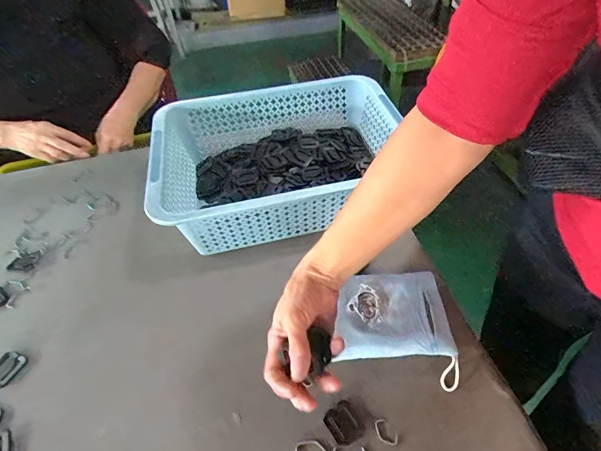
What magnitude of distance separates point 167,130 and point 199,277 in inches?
9.94

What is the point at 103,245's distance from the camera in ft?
1.93

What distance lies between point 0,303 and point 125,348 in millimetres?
208

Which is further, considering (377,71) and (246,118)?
(377,71)

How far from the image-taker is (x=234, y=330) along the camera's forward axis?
0.49 metres

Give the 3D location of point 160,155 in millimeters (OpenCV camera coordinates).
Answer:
(-209, -105, 554)

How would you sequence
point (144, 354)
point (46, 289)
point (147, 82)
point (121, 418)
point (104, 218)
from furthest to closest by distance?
point (147, 82)
point (104, 218)
point (46, 289)
point (144, 354)
point (121, 418)

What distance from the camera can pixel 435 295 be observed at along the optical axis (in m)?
0.45

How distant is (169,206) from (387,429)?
38.6 cm

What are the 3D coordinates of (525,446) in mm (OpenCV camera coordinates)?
(233, 229, 355)

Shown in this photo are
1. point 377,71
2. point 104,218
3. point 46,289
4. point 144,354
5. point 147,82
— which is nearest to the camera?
point 144,354

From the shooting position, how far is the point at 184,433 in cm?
40.8

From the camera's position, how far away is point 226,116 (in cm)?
67.5

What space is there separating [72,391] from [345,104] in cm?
62.2

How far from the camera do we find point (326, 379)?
1.078ft

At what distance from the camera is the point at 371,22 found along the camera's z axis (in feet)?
5.62

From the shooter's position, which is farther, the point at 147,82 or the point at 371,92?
the point at 147,82

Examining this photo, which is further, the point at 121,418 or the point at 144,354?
the point at 144,354

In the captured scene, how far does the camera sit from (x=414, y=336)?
0.42 meters

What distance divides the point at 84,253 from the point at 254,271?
27.0cm

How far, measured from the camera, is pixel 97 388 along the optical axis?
449mm

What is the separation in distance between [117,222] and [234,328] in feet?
0.97

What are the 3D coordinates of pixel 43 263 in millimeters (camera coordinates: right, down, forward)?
(-391, 58, 575)
